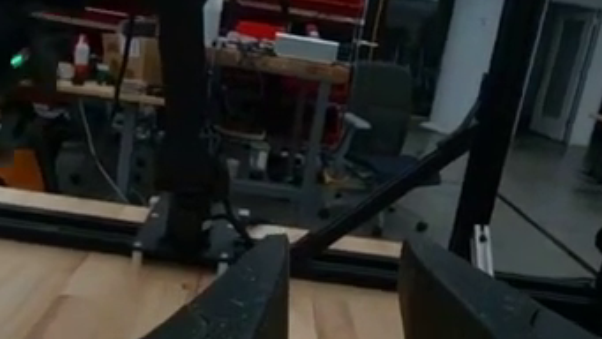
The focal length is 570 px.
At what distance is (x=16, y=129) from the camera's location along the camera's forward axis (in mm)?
2696

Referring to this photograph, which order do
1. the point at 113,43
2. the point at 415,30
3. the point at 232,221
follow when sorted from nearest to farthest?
the point at 232,221
the point at 113,43
the point at 415,30

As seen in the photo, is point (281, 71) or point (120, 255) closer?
point (120, 255)

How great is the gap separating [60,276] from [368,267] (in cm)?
38.5

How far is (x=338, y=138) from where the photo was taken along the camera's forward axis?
329.9 cm

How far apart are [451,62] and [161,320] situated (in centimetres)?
494.7

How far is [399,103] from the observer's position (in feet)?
11.552

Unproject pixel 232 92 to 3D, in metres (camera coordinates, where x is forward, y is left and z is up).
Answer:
(2.905, 0.350, 0.391)

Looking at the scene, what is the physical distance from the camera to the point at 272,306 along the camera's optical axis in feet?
0.269

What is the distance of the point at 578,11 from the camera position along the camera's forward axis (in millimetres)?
5182

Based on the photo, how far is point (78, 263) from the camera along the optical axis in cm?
67.7

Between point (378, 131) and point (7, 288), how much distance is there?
2980 mm

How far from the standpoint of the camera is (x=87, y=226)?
75.9cm

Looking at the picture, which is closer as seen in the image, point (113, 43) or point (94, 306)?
point (94, 306)

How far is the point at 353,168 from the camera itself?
10.977 ft

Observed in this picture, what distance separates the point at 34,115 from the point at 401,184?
2561 millimetres

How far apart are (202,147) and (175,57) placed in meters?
0.118

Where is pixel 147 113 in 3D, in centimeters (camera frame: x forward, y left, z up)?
(310.9, 83.7, 30.4)

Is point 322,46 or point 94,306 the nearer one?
point 94,306

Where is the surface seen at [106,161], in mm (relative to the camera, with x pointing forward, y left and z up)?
(3121, 1063, 45)

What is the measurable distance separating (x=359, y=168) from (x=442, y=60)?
226.5cm

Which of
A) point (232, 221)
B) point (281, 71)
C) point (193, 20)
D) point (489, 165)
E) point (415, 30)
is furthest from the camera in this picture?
point (415, 30)

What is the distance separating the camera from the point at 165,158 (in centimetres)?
69.1
